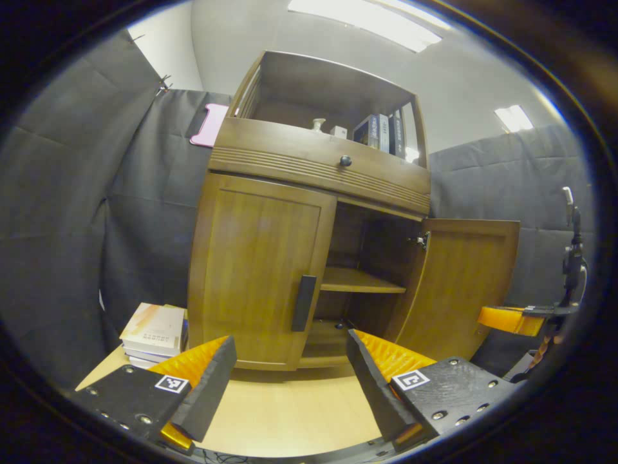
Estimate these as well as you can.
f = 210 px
What's nearer the camera in this picture, the spot at pixel (128, 229) or the wooden shoe cabinet seen at (320, 170)? Tell me briefly.
It looks like the wooden shoe cabinet seen at (320, 170) is nearer.
Distance of the dark vertical handle seen at (304, 303) from the lens? Tell me briefly.
That's 40.1cm.
Work out how far the spot at pixel (447, 303) is from the drawer knob seen at (346, 160). Tell me briefly.
Just about 45.5cm.
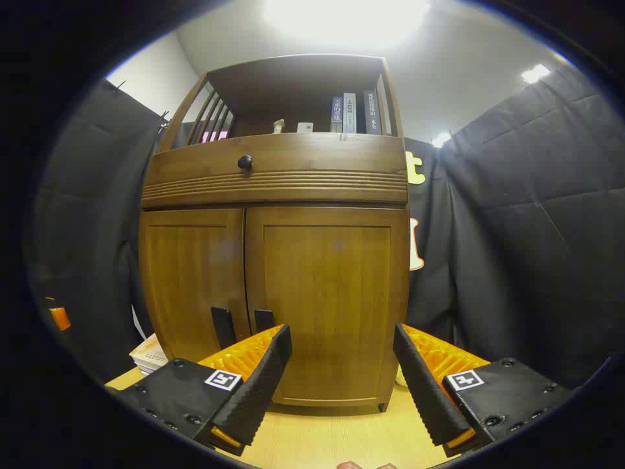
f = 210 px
Distance of the spot at pixel (327, 240) from the lens? Tell me briefly.
That's 10.0cm.
Work out how far the spot at pixel (396, 150) is from the spot at pixel (352, 221). Tell me briefly.
Just about 5.0cm.
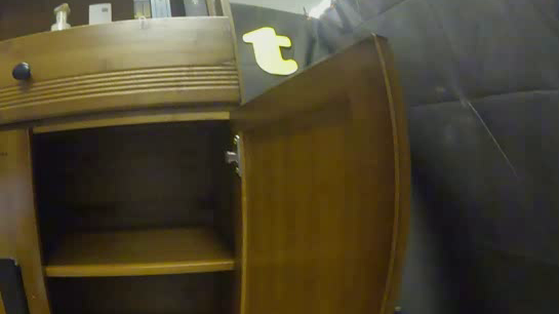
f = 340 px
Distance of the spot at pixel (141, 299) from the lens? Tell me briefly.
That's 66.9cm.
Work out how far the cabinet seen at (67, 72) is from the spot at pixel (300, 159). Tell me briefly.
Just about 31.3cm.
